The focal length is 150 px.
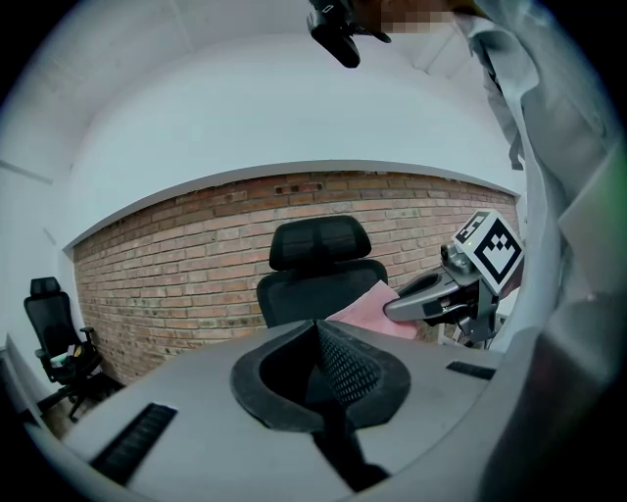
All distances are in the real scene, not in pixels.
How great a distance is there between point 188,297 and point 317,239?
2.321ft

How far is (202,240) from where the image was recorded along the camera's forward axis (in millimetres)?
637

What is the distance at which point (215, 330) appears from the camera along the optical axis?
592 mm

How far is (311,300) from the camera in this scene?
56.7cm

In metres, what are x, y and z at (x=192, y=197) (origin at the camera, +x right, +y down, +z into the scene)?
(-0.669, -0.281, 0.652)

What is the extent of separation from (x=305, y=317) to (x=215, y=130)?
103.1cm

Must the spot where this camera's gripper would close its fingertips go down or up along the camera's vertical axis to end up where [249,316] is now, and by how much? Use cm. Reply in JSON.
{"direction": "down", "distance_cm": 26.3}

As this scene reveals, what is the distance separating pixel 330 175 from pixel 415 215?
577mm

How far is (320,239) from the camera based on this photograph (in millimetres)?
553

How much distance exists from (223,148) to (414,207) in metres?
1.126

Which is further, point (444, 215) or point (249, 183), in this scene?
point (444, 215)

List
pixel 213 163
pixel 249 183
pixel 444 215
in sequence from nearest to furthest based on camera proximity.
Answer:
1. pixel 213 163
2. pixel 249 183
3. pixel 444 215

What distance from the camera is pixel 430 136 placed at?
0.732 meters

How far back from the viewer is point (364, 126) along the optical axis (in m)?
0.678

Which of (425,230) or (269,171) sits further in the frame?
(425,230)

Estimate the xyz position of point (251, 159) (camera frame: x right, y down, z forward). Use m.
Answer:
(-0.291, -0.412, 0.589)

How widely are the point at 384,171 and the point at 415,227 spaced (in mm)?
388

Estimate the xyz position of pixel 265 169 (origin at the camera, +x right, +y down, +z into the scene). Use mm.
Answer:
(-231, -373, 623)

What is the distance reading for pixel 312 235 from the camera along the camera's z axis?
56.2cm

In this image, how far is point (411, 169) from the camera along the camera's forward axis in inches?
28.68

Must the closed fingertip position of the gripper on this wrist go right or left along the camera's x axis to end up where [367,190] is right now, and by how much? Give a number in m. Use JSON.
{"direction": "right", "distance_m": 0.294}

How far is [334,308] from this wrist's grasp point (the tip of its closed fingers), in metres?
0.493

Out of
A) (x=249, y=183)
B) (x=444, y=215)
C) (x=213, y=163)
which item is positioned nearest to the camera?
(x=213, y=163)

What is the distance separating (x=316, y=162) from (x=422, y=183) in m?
0.774

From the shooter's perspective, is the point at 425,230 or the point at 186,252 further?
the point at 425,230

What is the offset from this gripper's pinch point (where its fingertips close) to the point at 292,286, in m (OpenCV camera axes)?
(-0.097, 0.101, 0.474)

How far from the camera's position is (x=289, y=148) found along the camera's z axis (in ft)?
2.027
